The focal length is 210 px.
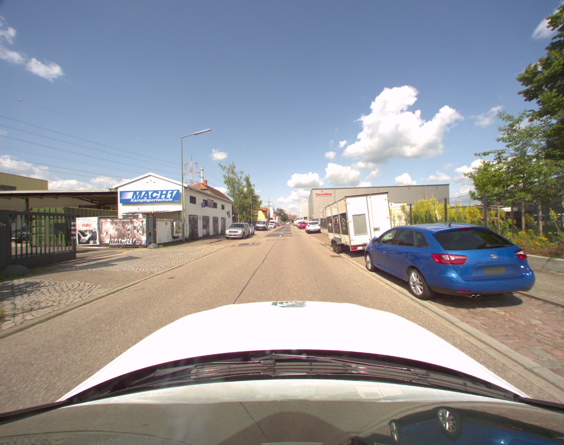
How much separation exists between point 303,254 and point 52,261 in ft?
32.7

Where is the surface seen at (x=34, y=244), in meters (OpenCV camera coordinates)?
(-8.86, 0.81, 7.43)

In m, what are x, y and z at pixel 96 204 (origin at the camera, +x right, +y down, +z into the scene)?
(-20.83, -1.79, 23.15)

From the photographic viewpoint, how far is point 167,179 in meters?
17.3

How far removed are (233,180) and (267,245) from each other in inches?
1051

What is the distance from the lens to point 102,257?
9.90 metres

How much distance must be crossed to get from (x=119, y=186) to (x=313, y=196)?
46722 millimetres

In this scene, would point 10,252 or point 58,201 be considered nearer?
point 10,252

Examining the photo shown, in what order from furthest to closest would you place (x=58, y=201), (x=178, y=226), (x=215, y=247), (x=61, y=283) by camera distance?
(x=58, y=201), (x=178, y=226), (x=215, y=247), (x=61, y=283)

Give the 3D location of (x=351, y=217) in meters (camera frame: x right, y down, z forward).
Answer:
(2.85, -0.18, 9.19)

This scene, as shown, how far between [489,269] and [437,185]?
65.0m

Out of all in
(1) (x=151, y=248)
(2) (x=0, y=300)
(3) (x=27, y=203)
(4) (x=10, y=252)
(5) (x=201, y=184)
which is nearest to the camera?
(2) (x=0, y=300)

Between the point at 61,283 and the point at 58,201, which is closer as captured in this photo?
the point at 61,283

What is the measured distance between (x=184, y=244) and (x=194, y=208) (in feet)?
14.1

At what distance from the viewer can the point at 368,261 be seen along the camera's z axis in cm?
679

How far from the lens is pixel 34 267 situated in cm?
738

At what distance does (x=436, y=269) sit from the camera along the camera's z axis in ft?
12.2

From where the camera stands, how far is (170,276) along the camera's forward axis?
6936mm

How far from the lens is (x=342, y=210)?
31.7 feet

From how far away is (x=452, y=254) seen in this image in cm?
355

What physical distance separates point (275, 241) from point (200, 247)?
20.0 ft

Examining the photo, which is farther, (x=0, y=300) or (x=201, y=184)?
(x=201, y=184)

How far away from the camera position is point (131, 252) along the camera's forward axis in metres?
11.6
